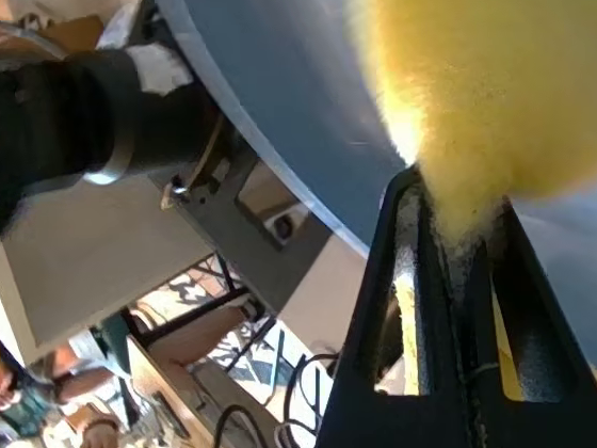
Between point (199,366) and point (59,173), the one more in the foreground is point (59,173).
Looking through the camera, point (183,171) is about 0.503 metres away.
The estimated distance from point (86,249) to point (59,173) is 1.415 metres.
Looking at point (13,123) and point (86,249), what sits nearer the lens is point (13,123).
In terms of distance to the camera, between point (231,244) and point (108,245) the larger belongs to point (108,245).
